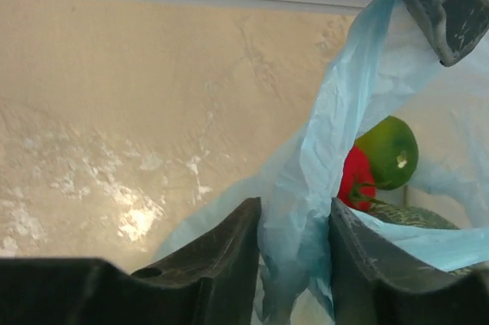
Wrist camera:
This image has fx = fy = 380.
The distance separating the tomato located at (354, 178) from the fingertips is 20 cm.
